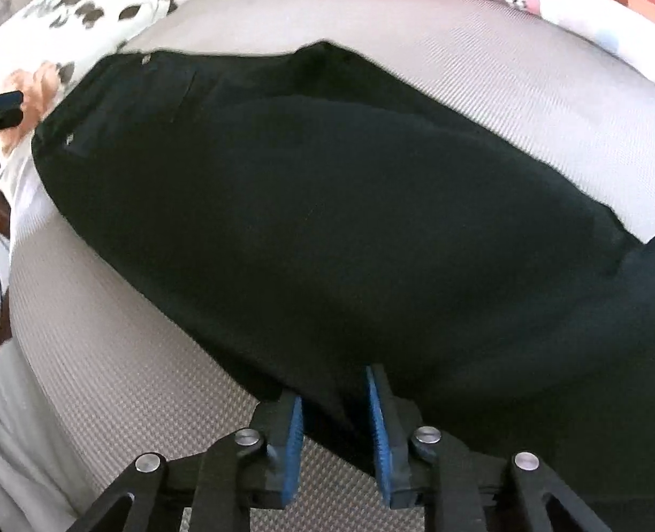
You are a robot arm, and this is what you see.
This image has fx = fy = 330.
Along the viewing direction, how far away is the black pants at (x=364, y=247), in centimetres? 12.2 cm
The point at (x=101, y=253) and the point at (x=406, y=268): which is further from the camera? The point at (x=101, y=253)
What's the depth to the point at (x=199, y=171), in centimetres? 14.8 cm
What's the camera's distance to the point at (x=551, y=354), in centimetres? 10.0 cm
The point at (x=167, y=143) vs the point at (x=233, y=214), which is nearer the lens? The point at (x=233, y=214)
